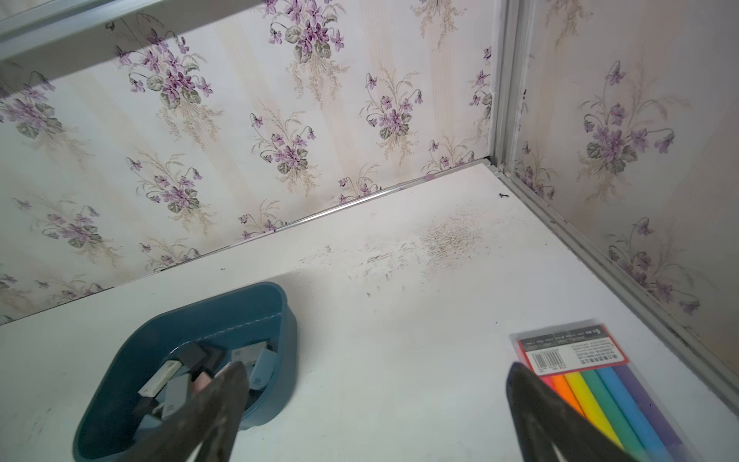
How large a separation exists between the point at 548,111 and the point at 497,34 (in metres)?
0.156

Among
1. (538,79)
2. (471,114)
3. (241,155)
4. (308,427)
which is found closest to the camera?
(308,427)

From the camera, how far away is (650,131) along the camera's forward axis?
0.303 metres

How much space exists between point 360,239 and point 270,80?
0.299m

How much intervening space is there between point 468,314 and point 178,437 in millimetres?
333

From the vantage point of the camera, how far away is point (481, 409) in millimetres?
272

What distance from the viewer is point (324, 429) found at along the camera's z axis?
0.292m

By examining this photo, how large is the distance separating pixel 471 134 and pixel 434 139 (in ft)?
0.269

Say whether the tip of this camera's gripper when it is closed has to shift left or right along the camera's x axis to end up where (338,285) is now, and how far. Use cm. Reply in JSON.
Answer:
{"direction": "left", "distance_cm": 5.5}

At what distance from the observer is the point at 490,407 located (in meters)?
0.271

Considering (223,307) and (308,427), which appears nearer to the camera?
(308,427)

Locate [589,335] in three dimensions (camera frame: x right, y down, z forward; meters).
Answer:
(0.234, 0.106, 0.279)

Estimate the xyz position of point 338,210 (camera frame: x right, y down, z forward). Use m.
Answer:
(-0.072, -0.040, 0.570)

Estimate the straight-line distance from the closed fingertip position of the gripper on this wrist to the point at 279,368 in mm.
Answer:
234

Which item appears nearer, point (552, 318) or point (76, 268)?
point (552, 318)

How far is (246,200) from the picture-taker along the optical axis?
55.4 centimetres

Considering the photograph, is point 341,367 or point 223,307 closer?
point 341,367

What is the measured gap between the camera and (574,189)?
1.418 ft

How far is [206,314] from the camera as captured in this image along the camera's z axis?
0.387 m

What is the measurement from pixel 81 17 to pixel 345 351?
19.83 inches

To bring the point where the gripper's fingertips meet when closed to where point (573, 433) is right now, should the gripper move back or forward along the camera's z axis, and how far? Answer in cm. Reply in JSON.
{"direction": "back", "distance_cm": 3.1}

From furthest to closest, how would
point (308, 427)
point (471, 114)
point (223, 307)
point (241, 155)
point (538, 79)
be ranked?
point (471, 114)
point (241, 155)
point (538, 79)
point (223, 307)
point (308, 427)

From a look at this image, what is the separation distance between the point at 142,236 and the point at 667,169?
0.867 m

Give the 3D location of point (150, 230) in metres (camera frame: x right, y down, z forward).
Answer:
(-0.466, 0.001, 0.544)

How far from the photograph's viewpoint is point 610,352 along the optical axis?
0.264 m

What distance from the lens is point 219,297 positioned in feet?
1.227

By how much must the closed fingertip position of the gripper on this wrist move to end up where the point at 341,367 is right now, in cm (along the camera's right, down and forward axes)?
(-3.9, 11.5, 23.9)
